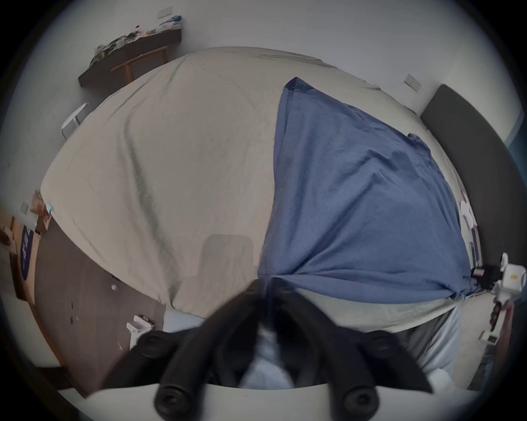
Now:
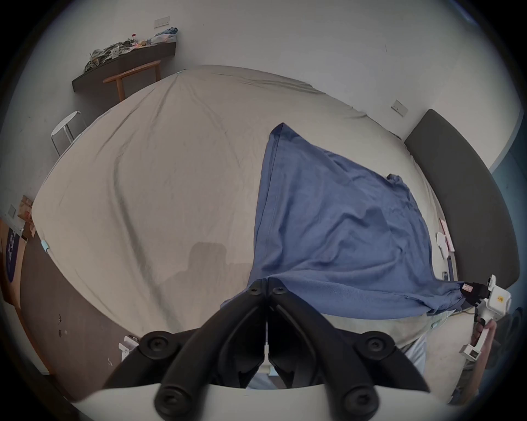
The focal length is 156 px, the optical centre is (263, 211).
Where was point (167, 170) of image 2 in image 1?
[180, 114]
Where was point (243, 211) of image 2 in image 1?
[260, 138]
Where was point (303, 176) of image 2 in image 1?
[322, 118]
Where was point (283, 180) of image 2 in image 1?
[301, 119]
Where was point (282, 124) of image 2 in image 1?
[296, 78]
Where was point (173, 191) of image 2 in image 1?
[185, 127]
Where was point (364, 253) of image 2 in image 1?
[396, 194]
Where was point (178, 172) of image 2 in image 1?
[192, 114]
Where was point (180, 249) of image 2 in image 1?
[187, 172]
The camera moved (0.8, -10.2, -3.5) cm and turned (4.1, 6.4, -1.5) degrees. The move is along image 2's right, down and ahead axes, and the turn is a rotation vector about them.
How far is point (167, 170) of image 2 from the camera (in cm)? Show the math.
Same point in image 1: (180, 114)
Lens distortion: too large to triangulate
Depth ≈ 28.3 cm
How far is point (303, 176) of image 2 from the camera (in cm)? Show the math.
Same point in image 1: (322, 118)
Lens distortion: too large to triangulate
Depth ≈ 36.2 cm
